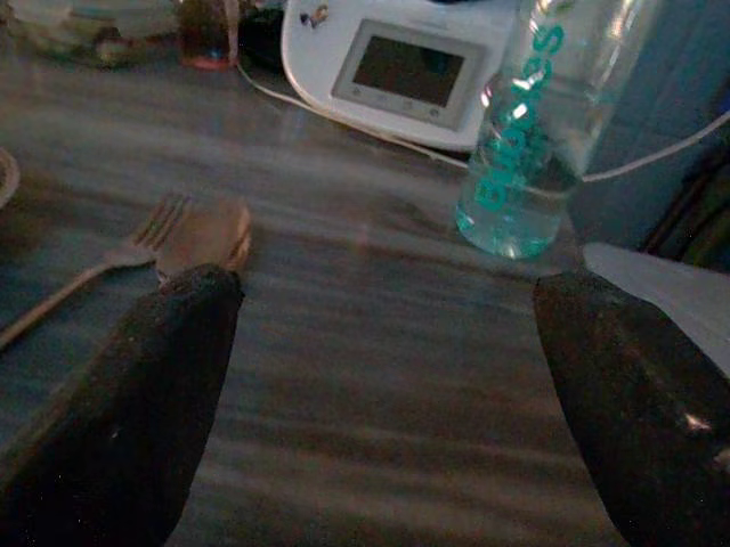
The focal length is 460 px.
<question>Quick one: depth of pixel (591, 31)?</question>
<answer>around 20 cm</answer>
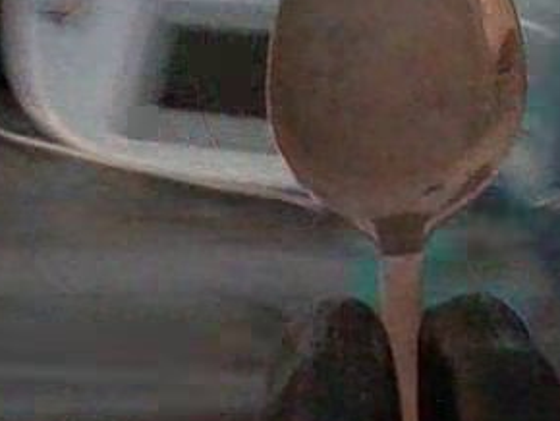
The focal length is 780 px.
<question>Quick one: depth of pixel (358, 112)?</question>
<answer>around 12 cm</answer>
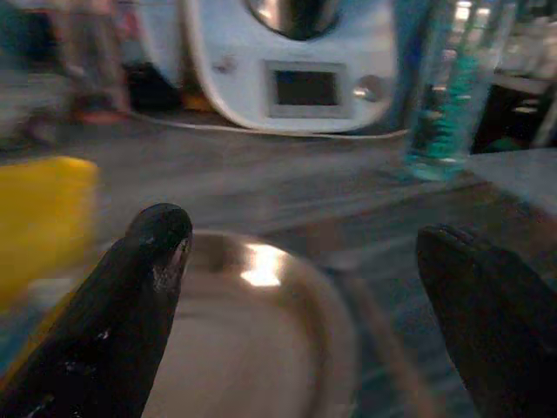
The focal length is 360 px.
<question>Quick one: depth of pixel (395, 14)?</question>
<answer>around 52 cm</answer>
